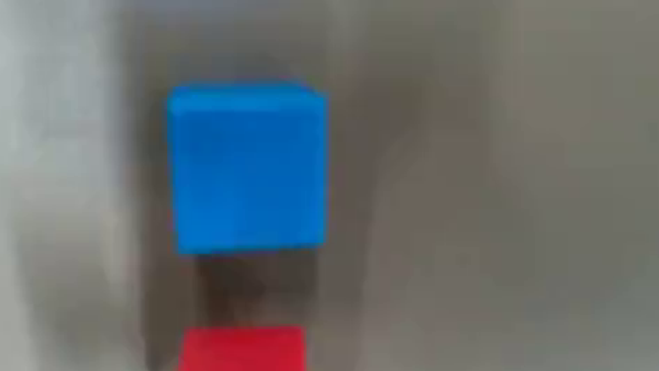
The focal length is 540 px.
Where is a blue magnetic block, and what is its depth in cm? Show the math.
Position in the image: (248, 148)
Edges: (171, 170), (325, 163)
Size in pixels = √((325 − 171)² + (170 − 163)²) = 154 px
Real size ≈ 3.5 cm
Distance = focal length × real size ÷ size in pixels = 540 × 3.5 ÷ 154 = 12.3 cm
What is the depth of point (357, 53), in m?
0.151
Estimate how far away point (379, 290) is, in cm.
17.9
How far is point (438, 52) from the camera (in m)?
0.154
